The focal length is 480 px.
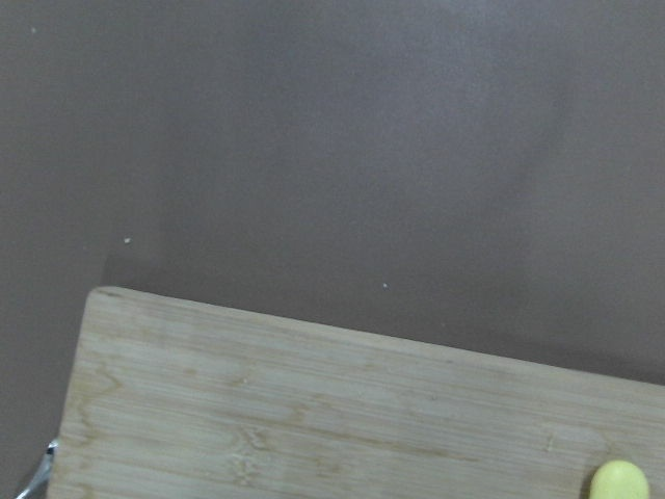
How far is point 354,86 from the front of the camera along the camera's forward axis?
211 mm

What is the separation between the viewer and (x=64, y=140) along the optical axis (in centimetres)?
20.9

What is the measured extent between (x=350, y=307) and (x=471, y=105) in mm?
103

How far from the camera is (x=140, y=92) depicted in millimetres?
210

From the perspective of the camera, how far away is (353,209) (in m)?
0.209

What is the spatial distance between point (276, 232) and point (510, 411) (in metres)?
0.119

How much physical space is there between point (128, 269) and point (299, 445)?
10.2 centimetres

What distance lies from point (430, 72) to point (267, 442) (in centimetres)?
16.9

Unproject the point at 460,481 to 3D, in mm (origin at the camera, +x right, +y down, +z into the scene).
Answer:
(49, 90, 185)

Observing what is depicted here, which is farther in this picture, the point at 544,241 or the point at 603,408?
the point at 544,241

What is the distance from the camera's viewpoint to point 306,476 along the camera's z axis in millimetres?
184

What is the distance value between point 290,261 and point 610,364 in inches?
5.68

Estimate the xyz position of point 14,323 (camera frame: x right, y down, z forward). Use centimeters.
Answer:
(-13.6, 3.2, 20.3)

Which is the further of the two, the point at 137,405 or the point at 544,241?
the point at 544,241

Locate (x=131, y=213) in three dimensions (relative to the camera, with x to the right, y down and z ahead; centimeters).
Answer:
(-8.7, -1.5, 20.7)

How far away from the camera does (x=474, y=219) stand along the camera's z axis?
209 millimetres

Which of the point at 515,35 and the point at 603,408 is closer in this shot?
the point at 603,408

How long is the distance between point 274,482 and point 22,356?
11.9 cm

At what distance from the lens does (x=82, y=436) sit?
0.602ft

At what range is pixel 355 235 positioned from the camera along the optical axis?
208 millimetres

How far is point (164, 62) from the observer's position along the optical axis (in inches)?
8.31
